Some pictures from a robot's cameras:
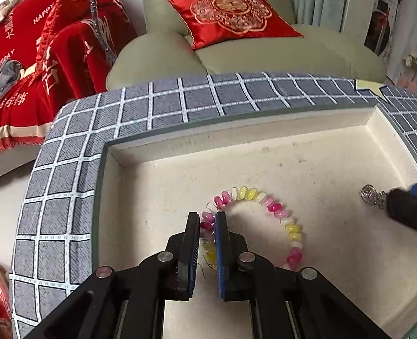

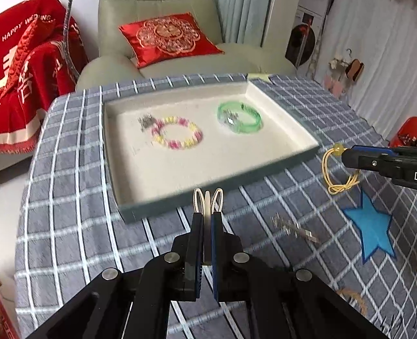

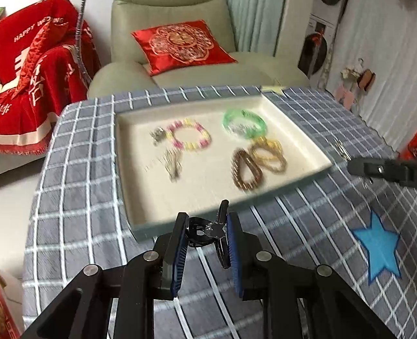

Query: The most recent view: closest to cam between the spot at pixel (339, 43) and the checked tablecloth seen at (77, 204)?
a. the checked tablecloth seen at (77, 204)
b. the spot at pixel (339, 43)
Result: a
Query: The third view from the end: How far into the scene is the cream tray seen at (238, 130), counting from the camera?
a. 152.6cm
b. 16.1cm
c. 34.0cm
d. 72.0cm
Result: b
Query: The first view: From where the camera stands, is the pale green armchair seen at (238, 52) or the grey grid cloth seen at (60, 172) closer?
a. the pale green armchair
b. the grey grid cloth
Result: b
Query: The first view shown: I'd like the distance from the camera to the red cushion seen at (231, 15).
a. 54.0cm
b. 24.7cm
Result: a
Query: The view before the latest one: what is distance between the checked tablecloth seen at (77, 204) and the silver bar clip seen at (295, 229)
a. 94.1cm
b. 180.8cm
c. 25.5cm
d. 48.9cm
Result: c
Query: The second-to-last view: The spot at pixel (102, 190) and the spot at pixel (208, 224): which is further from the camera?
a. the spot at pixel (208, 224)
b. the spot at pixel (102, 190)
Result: b
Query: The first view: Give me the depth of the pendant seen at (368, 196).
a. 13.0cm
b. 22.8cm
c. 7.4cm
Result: a
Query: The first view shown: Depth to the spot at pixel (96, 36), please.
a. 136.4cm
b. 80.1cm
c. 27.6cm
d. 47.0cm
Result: d
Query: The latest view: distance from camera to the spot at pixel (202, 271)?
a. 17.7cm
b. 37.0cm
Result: a
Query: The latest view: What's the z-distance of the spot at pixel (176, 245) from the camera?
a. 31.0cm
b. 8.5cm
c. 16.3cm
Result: b
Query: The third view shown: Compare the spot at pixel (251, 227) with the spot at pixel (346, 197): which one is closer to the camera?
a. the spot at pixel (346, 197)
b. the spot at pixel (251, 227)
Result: b
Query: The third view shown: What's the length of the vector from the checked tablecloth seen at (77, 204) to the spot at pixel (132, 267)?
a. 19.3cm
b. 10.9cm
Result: a
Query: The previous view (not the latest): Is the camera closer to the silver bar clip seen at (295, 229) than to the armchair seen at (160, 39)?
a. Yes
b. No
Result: a
